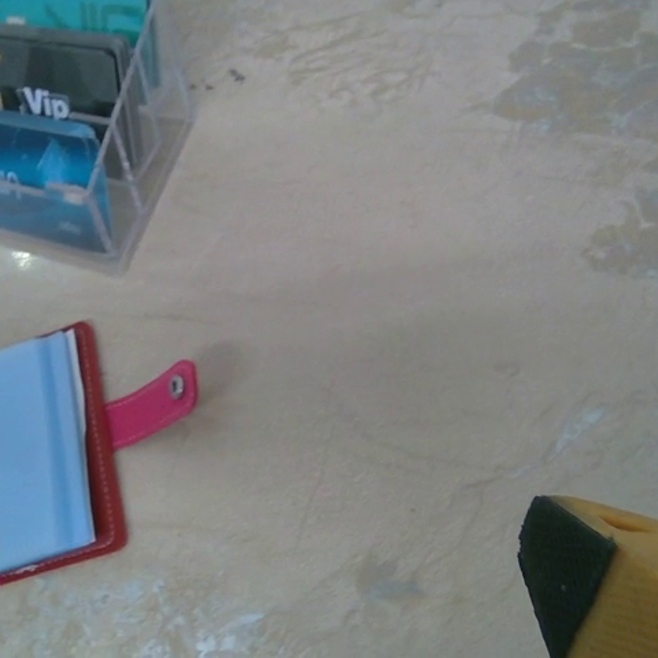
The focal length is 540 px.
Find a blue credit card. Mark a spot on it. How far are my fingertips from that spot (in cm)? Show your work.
Where the fingertips would meet: pixel (254, 520), depth ≈ 9.4 cm
Blue credit card: pixel (44, 154), depth ≈ 24.5 cm
Ahead = object depth - fingertip depth = 24.5 - 9.4 = 15.1 cm
Right of the fingertips ≈ -9.4 cm
Down from the fingertips ≈ -11.2 cm
Total distance = √(ahead² + right² + down²) = √(15.1² + (-9.4)² + (-11.2)²) = 21.0 cm
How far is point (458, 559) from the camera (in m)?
0.193
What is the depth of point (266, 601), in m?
0.202
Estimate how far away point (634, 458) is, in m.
0.191
